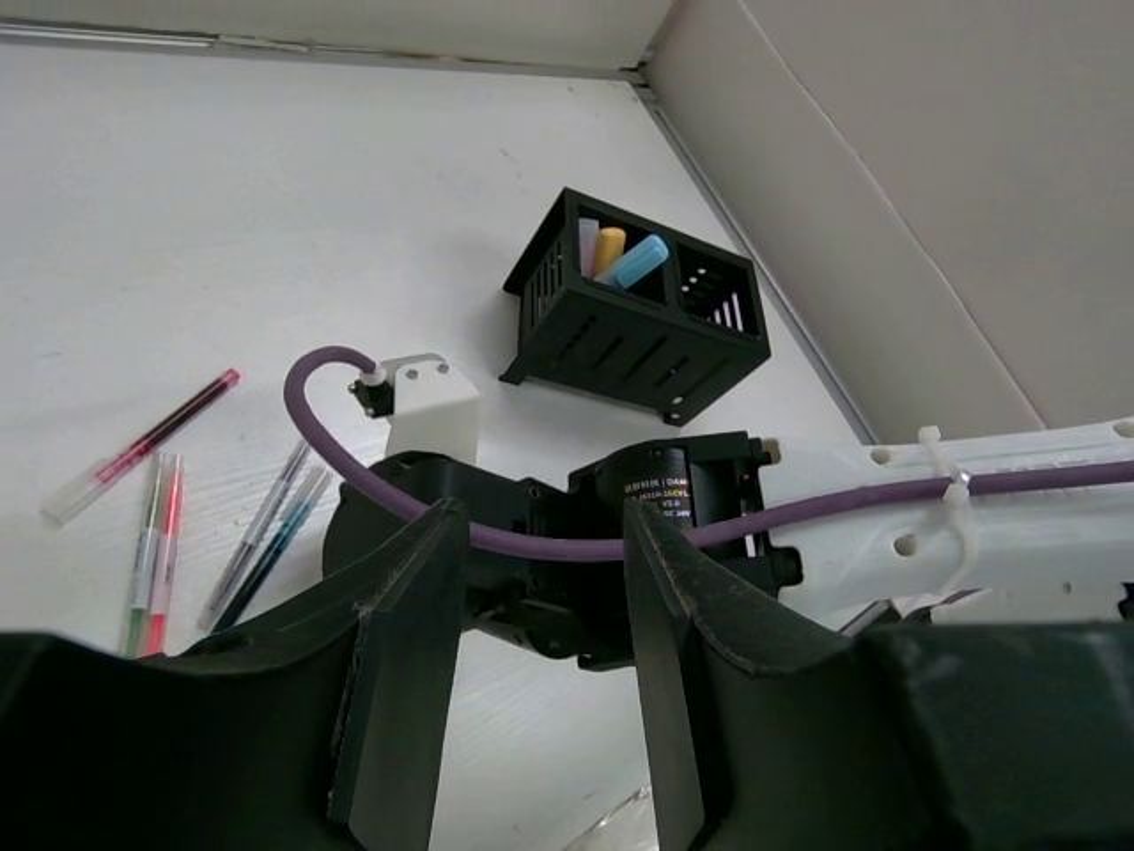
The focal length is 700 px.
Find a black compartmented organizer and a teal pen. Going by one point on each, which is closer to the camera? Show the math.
Black compartmented organizer: pixel (663, 344), depth ≈ 55.1 cm
Teal pen: pixel (147, 541), depth ≈ 40.7 cm
Comparison: 40.7 < 55.1
Answer: teal pen
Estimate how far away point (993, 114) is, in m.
0.674
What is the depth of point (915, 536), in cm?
24.5
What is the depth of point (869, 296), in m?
0.813
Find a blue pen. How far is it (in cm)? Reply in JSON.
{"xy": [305, 500], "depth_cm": 46.7}
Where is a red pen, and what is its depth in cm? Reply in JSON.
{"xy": [170, 461], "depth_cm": 43.8}
